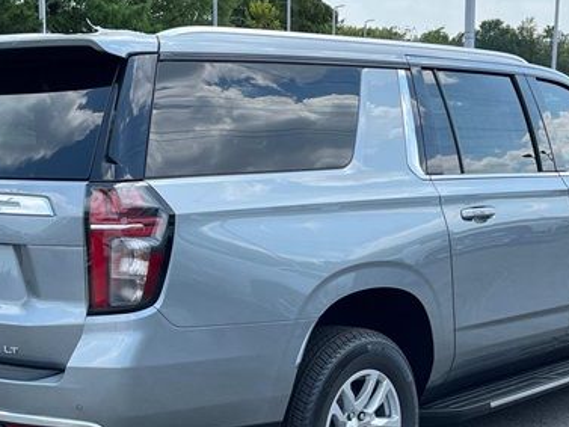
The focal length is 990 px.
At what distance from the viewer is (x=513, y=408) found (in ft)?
18.0

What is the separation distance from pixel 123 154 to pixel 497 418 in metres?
2.99

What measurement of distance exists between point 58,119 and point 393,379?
1.64 meters

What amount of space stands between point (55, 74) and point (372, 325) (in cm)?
164

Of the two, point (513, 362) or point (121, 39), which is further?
point (513, 362)

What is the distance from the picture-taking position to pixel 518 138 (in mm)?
4834

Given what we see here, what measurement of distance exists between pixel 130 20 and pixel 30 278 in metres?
35.9

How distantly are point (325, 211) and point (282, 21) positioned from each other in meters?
66.6

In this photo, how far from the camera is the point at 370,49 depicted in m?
4.22

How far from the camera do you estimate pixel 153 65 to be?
11.0ft

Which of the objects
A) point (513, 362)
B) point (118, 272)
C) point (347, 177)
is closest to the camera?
point (118, 272)

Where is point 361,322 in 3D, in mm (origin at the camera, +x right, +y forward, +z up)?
(318, 4052, -448)

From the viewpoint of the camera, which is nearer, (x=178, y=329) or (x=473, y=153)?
(x=178, y=329)

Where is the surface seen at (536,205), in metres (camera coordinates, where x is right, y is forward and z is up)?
(1.19, 4.66, 0.04)

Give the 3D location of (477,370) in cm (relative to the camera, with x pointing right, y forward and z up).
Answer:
(88, 446, -71)

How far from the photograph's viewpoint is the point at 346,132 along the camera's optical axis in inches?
155

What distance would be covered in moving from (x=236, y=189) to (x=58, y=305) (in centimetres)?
72

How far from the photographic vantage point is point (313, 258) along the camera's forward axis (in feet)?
11.6

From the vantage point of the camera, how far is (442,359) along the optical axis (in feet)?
13.8

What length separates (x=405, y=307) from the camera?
4073 millimetres

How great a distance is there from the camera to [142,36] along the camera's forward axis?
11.3 ft

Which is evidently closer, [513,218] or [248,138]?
[248,138]

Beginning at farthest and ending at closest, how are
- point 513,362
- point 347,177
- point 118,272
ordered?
1. point 513,362
2. point 347,177
3. point 118,272
